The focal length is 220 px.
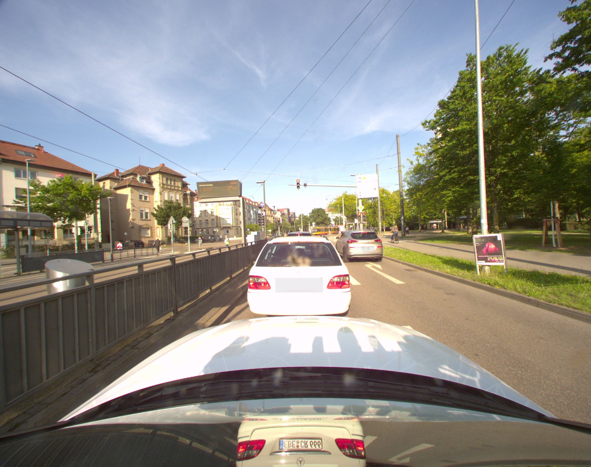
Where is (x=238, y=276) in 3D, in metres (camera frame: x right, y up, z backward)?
(-1.89, -1.36, -6.83)

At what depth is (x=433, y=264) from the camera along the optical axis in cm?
860

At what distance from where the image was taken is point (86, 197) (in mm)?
28978

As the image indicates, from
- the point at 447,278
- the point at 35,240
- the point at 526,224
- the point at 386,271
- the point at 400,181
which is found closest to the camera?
the point at 447,278

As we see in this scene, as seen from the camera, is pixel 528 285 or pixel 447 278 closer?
pixel 528 285

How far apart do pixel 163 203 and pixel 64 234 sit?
46.3 feet

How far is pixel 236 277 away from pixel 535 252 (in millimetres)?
12220

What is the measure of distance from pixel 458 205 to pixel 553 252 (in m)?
7.69

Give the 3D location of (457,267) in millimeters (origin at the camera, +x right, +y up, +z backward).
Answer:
(5585, -1224, -7798)

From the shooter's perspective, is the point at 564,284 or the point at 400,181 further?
the point at 400,181

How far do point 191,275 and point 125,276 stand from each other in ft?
5.36

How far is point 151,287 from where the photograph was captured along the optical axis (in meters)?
3.15

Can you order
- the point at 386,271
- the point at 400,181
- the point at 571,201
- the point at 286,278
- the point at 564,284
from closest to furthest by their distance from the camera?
1. the point at 286,278
2. the point at 564,284
3. the point at 386,271
4. the point at 571,201
5. the point at 400,181

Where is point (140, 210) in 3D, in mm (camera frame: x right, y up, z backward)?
(-32878, 4434, -45769)

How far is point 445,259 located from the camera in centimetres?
927

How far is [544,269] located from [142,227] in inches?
2192

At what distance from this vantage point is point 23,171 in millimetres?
31697

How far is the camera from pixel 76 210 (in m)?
28.8

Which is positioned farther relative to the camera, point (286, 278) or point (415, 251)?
point (415, 251)

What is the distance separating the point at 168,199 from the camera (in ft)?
160

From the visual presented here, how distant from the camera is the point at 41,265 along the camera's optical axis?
11.8 m

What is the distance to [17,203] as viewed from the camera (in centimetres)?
2519

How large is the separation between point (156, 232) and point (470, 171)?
176 feet
